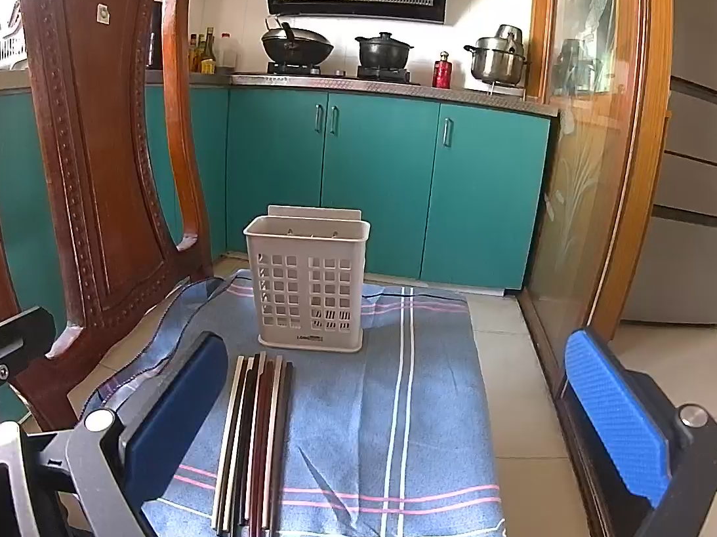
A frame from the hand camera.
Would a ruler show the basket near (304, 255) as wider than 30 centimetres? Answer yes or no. No.
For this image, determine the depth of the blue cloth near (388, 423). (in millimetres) Around 370 millimetres.
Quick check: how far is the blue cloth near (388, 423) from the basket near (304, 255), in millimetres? approx 208 millimetres
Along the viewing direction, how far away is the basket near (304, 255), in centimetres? It's about 45.2 centimetres away.
